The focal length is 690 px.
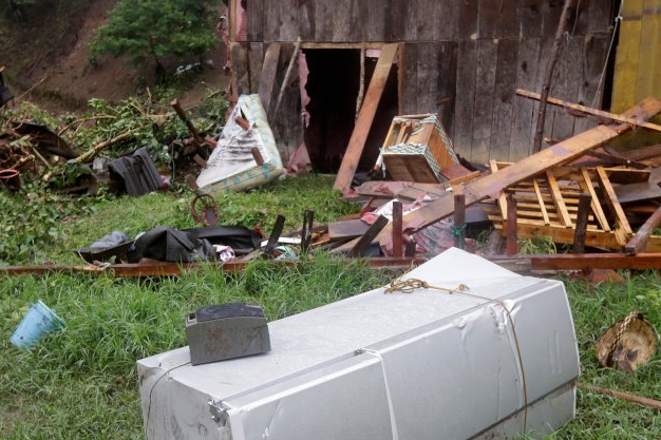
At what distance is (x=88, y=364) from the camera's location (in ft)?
13.9

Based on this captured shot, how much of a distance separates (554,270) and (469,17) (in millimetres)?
5397

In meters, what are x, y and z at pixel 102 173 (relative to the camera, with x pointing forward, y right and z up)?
(10.41, -3.46, 0.71)

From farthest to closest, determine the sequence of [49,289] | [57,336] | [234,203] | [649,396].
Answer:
[234,203] → [49,289] → [57,336] → [649,396]

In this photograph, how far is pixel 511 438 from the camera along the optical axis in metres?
3.02

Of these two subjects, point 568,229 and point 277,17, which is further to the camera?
point 277,17

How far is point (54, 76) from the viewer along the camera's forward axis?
29.4 metres

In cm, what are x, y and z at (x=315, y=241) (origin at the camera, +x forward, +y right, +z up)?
(644, -14, -20)

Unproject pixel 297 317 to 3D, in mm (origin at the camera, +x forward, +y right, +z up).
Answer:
(3080, -150, -435)

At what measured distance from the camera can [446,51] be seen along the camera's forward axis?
962cm

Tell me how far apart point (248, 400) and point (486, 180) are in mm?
4637

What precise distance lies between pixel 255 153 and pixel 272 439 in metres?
7.81

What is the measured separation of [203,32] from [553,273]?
2195 cm

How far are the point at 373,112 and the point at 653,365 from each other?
654 centimetres

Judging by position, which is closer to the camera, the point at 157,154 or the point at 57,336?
the point at 57,336

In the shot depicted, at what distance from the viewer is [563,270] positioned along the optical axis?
16.5ft

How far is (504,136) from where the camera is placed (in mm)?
9375

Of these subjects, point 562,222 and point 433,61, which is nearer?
point 562,222

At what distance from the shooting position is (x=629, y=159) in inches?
281

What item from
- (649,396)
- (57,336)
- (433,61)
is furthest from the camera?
(433,61)

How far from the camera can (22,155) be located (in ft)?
33.7

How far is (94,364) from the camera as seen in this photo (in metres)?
4.21

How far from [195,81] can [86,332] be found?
2254 centimetres
